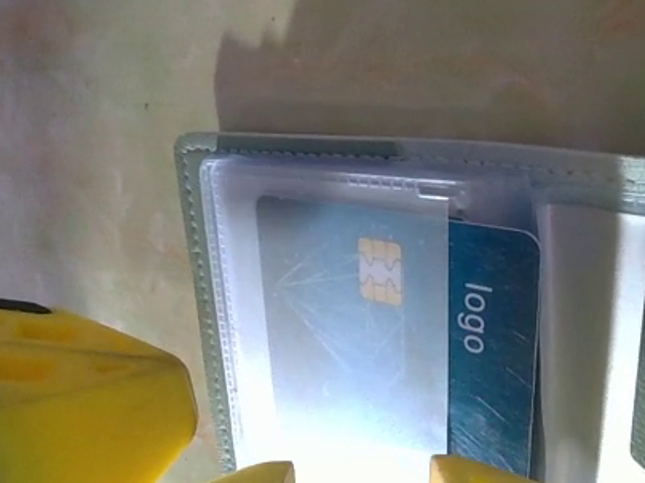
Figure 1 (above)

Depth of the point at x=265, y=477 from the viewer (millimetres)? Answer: approximately 83 mm
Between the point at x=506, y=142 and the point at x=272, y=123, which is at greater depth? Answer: the point at x=272, y=123
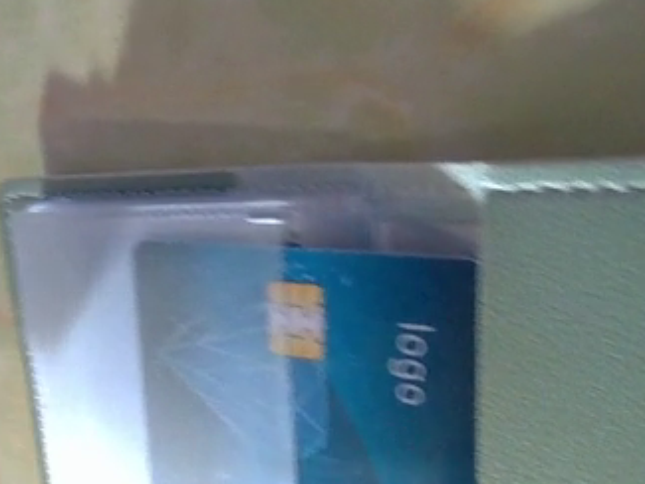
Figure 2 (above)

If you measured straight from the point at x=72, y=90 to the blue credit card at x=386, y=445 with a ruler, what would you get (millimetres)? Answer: approximately 89 mm
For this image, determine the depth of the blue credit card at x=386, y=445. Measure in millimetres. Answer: approximately 106 mm
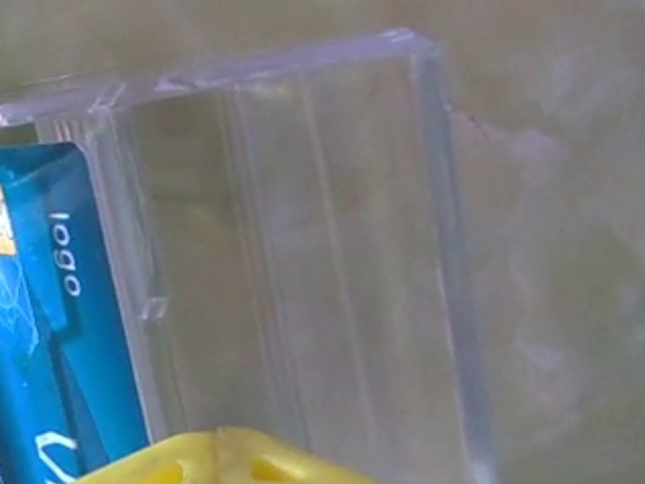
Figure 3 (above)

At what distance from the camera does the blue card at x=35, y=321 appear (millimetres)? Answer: approximately 112 mm
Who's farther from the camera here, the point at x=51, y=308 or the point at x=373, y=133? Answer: the point at x=373, y=133
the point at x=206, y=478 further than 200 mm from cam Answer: no
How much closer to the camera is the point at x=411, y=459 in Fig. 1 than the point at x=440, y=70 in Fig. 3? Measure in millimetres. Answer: 29 mm
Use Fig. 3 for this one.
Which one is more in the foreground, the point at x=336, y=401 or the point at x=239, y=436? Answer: the point at x=239, y=436
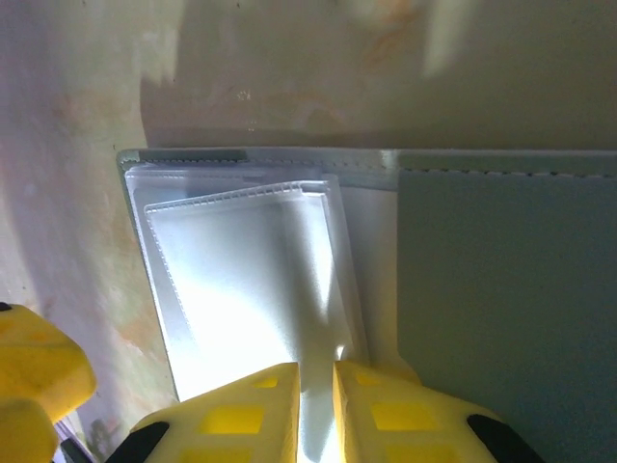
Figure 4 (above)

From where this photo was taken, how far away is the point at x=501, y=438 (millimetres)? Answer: approximately 57 mm
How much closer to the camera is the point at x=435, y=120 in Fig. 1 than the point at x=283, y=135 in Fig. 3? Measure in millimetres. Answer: 38 mm
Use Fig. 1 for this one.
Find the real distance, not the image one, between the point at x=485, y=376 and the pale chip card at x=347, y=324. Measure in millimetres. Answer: approximately 29 mm
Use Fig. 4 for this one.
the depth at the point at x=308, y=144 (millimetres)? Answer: approximately 84 mm
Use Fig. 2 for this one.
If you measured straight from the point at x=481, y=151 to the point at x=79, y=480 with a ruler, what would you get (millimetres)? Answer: approximately 98 mm
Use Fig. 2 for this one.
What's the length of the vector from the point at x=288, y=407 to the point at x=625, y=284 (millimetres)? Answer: approximately 48 mm
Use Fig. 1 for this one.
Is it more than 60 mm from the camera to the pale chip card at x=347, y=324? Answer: yes
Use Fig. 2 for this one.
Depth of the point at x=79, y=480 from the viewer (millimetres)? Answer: approximately 144 mm
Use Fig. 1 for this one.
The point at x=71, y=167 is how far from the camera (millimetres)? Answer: approximately 195 mm
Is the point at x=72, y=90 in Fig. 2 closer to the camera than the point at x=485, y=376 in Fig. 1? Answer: no
